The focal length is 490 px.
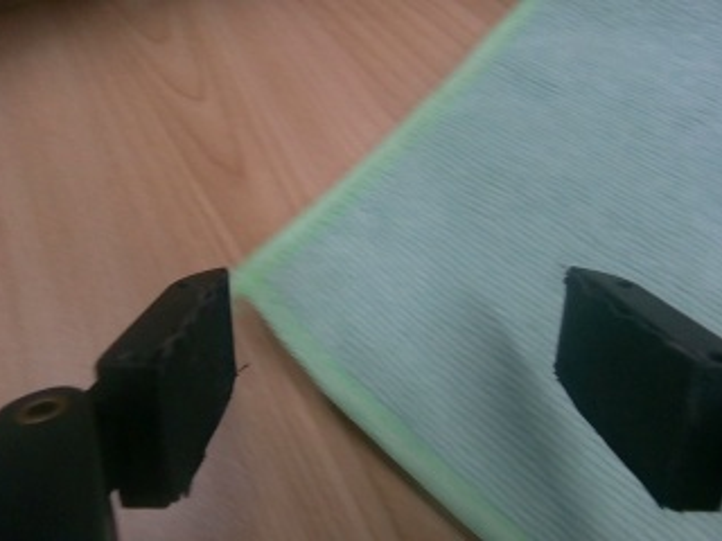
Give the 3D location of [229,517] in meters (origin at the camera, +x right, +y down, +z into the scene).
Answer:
(-0.032, 0.060, 0.118)

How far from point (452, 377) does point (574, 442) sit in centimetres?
3.2

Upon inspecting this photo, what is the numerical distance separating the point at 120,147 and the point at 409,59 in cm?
10.9

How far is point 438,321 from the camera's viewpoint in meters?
0.14

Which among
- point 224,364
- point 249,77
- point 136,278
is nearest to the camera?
point 224,364

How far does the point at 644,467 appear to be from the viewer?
0.243 ft

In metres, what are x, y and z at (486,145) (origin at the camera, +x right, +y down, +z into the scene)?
(0.040, -0.040, 0.158)

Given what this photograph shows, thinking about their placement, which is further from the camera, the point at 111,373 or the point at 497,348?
the point at 497,348

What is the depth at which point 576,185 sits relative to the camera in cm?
14.9

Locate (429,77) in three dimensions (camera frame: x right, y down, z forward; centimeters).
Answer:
(2.4, -6.8, 17.4)

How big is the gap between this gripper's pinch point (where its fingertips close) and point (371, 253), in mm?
35

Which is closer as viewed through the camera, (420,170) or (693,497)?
(693,497)

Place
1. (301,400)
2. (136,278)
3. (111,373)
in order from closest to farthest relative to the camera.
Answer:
1. (111,373)
2. (301,400)
3. (136,278)

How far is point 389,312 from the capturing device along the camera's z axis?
0.14 meters

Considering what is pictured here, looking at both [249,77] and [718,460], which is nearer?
[718,460]

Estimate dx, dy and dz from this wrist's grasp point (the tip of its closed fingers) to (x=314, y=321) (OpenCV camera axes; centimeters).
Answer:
(-2.0, 0.8, 2.5)

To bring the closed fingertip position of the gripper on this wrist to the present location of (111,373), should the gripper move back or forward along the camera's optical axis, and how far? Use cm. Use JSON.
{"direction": "back", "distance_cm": 4.9}

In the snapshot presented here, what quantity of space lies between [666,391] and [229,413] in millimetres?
100

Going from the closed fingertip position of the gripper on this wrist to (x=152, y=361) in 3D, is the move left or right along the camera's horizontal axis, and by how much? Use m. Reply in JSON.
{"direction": "left", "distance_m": 0.035}

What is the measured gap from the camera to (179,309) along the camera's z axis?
78mm

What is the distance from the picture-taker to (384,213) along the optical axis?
0.15 meters

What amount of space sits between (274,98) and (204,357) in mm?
124

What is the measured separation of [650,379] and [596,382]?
0.044 feet

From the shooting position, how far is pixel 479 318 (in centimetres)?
13.4

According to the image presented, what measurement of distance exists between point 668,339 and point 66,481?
0.256ft

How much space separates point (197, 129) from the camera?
17.3 centimetres

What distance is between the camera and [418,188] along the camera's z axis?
0.15 metres
